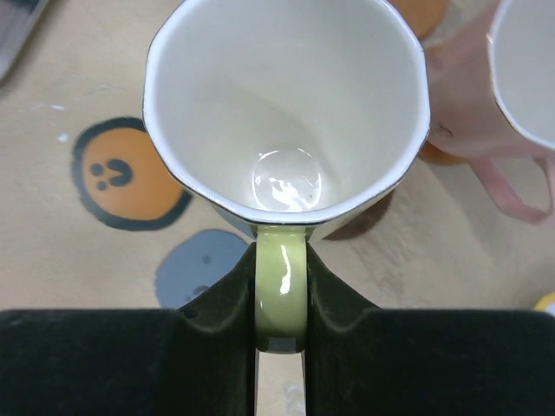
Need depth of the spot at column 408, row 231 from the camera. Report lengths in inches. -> 10.6 inches
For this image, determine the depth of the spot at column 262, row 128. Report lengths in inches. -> 6.3 inches
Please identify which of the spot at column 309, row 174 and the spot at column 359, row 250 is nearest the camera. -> The spot at column 309, row 174
